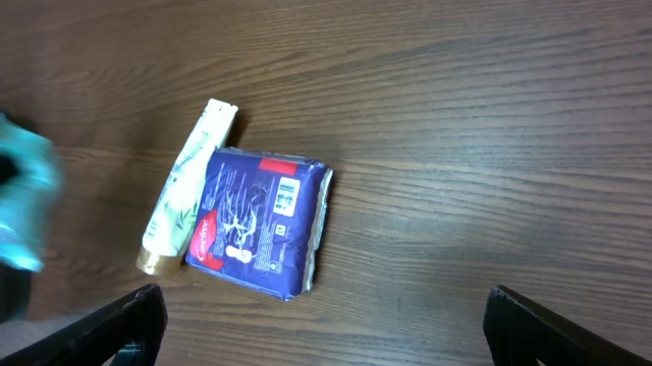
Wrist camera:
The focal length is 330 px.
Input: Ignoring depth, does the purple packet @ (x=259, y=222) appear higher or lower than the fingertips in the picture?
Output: higher
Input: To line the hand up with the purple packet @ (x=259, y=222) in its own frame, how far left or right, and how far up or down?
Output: 2.3 inches to the left, then 3.5 inches down
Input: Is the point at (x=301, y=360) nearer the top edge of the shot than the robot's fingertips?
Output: no
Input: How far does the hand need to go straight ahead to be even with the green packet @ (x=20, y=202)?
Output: 5.9 inches
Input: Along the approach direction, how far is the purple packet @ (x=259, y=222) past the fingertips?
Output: 7.4 inches
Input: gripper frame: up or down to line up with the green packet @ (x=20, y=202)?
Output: down
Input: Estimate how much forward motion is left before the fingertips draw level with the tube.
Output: 10.2 inches
